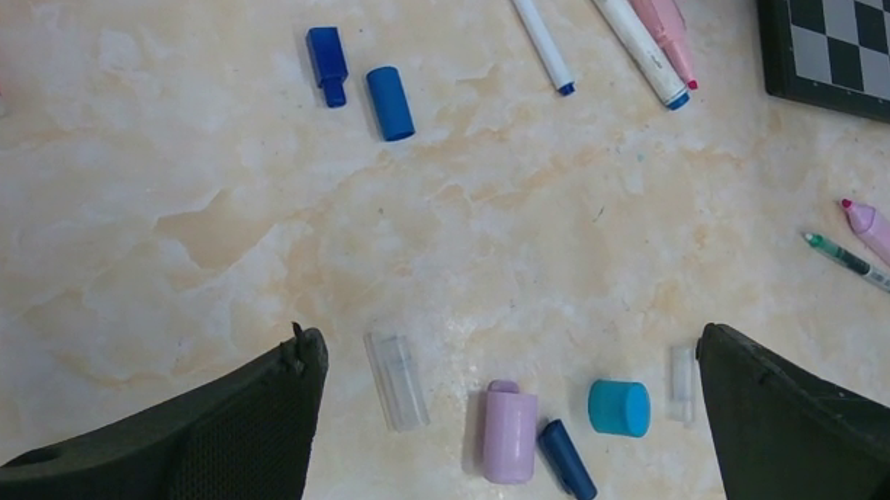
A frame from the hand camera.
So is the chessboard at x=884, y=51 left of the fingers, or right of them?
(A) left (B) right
B
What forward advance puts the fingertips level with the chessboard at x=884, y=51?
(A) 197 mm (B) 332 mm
B
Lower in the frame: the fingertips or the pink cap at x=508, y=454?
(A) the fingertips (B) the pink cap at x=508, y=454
B
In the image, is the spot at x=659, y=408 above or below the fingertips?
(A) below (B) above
A
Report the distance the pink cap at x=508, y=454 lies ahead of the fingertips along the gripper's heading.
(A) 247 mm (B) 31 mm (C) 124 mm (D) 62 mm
B
